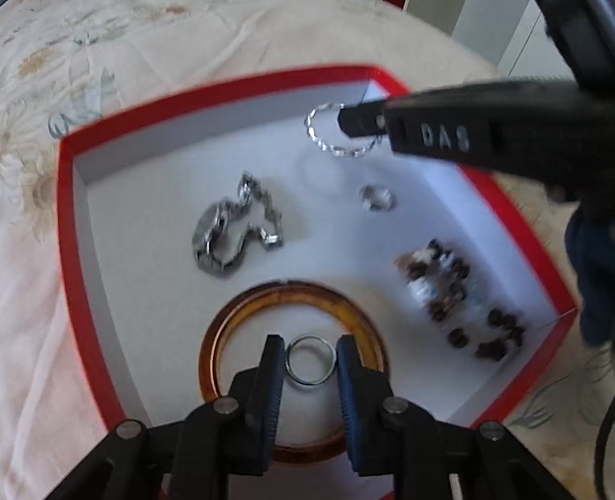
Pick the nearer of the surface at (x=441, y=378) and the surface at (x=519, y=278). the surface at (x=441, y=378)
Pick the nearer of the surface at (x=91, y=361) and the surface at (x=278, y=161). the surface at (x=91, y=361)
Find the distance between the surface at (x=225, y=166) and the camera. Round it. 17 cm
